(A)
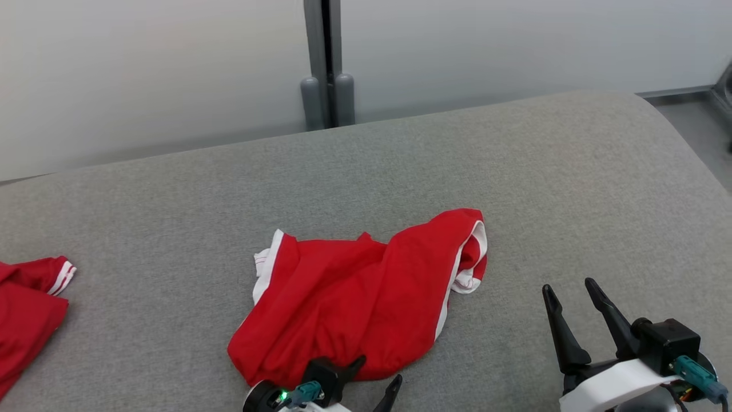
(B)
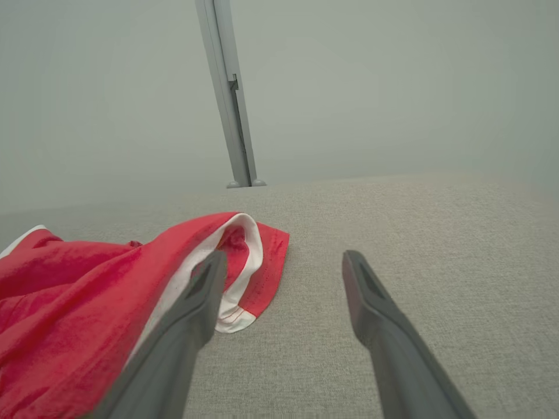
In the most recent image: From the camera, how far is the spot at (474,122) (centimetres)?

69

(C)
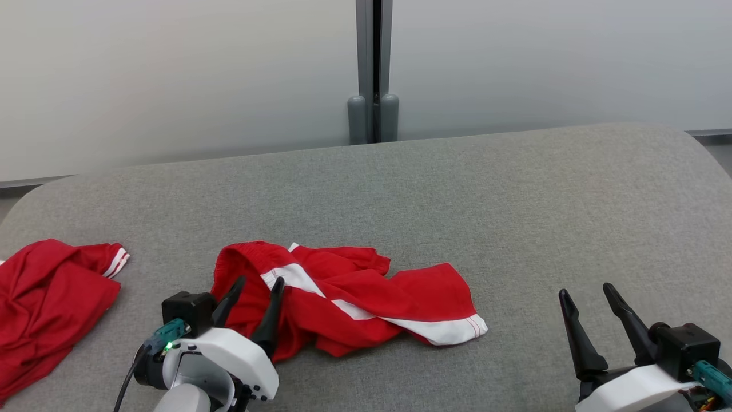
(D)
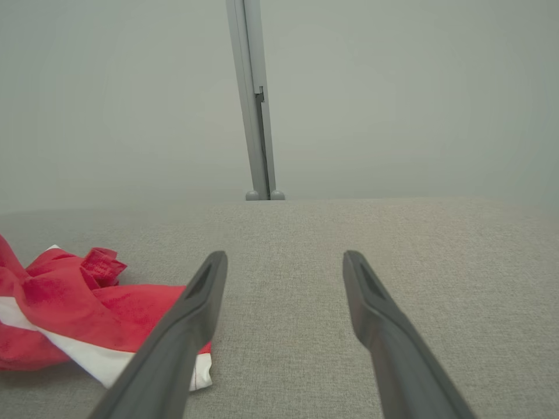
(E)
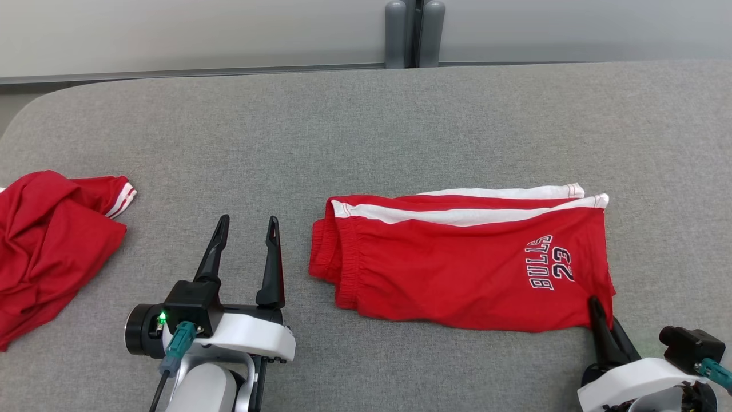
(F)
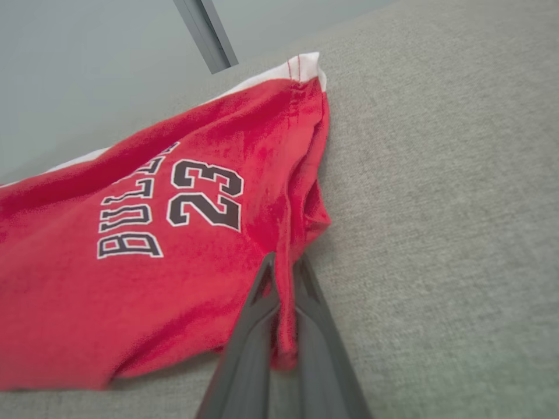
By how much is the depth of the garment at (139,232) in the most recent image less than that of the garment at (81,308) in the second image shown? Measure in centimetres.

8

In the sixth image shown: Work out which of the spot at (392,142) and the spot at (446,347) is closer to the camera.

spot at (446,347)

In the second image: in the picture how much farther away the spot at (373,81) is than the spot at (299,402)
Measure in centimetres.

50

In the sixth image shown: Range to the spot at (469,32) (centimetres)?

18

